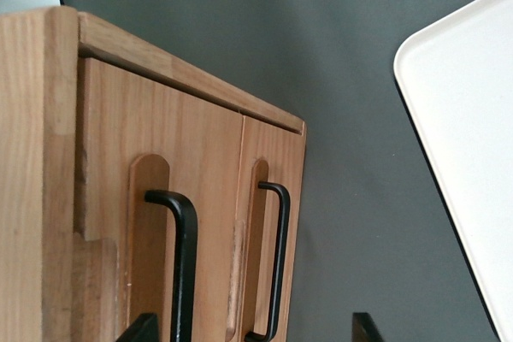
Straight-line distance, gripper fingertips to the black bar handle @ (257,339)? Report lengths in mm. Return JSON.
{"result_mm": 207}
